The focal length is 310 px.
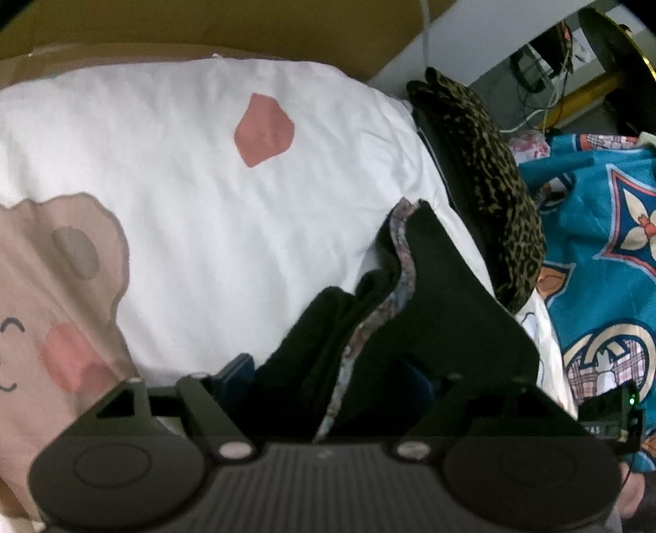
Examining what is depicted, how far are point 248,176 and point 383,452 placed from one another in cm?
18.4

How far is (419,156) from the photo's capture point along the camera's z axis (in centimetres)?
31.4

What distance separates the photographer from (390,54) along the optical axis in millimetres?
303

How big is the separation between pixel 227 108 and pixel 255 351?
184 mm

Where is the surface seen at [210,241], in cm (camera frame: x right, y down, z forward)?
(-6.5, -2.7, 16.3)

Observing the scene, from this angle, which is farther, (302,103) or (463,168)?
(463,168)

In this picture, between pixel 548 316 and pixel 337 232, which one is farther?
pixel 548 316

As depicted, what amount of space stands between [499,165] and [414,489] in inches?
14.20

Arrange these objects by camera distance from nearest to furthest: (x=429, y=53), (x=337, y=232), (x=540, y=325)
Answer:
(x=337, y=232), (x=429, y=53), (x=540, y=325)

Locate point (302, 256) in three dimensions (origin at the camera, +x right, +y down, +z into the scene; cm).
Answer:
(-1.4, -2.1, 19.5)

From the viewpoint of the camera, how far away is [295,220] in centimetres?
20.1

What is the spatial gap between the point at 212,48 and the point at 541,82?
32.22 inches

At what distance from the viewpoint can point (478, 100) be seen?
1.211 ft

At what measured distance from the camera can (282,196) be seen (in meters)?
0.200

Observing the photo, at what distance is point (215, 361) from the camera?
0.474 ft

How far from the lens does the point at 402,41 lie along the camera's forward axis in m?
0.281

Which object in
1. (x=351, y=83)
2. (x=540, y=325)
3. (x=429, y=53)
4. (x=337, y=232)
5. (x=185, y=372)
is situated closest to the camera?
(x=185, y=372)

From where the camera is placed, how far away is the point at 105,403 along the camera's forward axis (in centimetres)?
7.4

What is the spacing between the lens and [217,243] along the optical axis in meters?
0.165

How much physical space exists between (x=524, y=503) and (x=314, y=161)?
0.800 feet

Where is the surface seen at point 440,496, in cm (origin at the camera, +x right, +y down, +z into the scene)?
(2.2, 4.0, 4.5)

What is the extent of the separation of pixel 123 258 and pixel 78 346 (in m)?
0.051

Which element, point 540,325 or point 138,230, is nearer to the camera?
point 138,230
